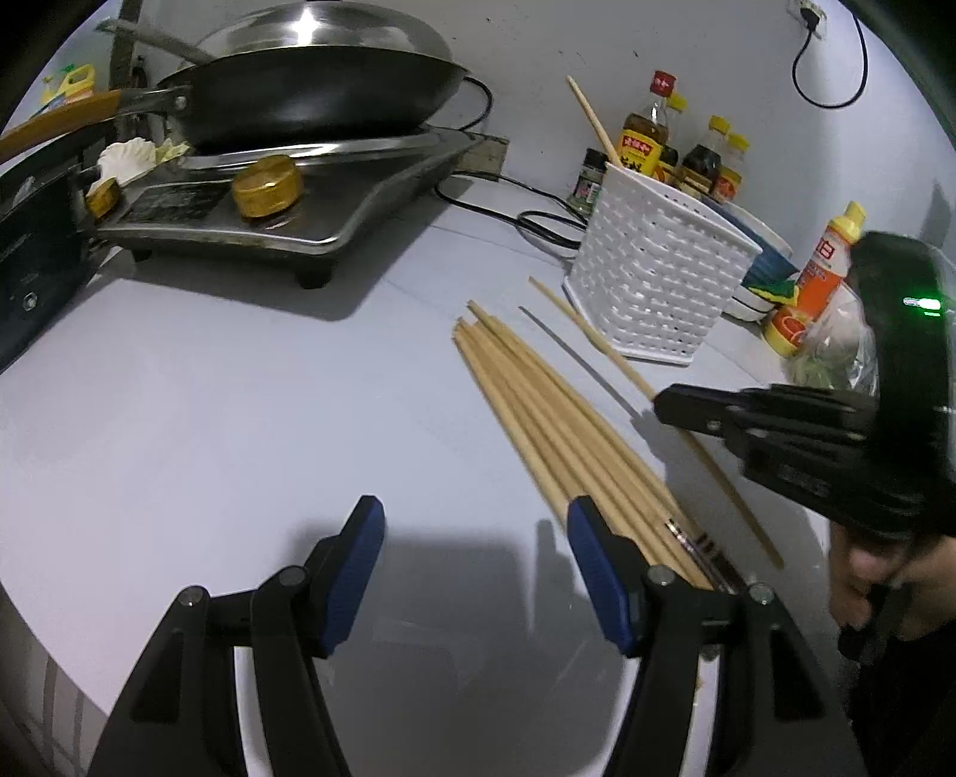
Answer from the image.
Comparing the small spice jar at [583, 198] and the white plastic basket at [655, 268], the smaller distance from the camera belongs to the white plastic basket.
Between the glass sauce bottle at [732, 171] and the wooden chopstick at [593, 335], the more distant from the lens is the glass sauce bottle.
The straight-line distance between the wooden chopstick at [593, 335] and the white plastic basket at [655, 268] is 6.4 cm.
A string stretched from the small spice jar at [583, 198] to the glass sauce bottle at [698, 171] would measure 19.2 cm.
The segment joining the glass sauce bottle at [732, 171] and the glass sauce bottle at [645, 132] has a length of 20.0 cm.
